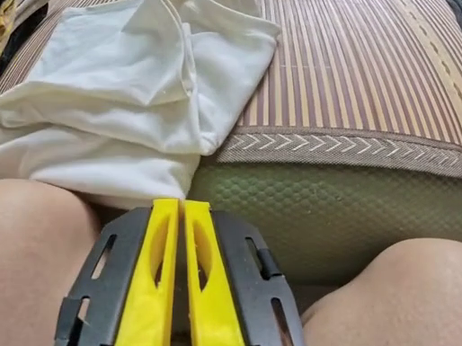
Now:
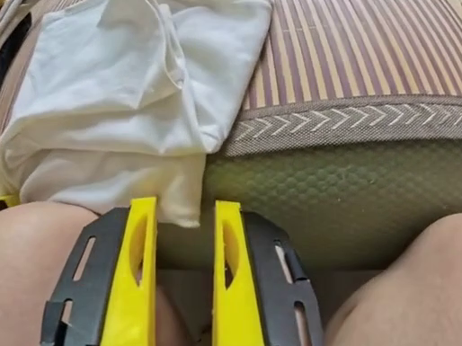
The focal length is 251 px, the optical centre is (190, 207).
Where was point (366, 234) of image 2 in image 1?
[329, 245]
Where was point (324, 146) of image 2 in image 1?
[301, 163]
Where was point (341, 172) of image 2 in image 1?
[313, 187]
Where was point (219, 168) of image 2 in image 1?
[209, 171]
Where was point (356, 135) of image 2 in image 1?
[329, 158]
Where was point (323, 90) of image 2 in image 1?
[306, 118]
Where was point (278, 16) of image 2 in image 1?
[278, 52]
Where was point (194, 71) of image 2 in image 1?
[202, 85]
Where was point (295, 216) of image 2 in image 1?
[269, 221]
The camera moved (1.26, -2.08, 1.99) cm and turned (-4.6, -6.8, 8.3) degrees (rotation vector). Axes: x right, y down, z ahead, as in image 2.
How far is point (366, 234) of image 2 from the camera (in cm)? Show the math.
In image 1: (329, 245)
Lens distortion: too large to triangulate
Depth ≈ 15.4 cm
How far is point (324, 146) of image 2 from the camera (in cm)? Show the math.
In image 1: (301, 163)
Lens distortion: too large to triangulate
Depth ≈ 13.9 cm
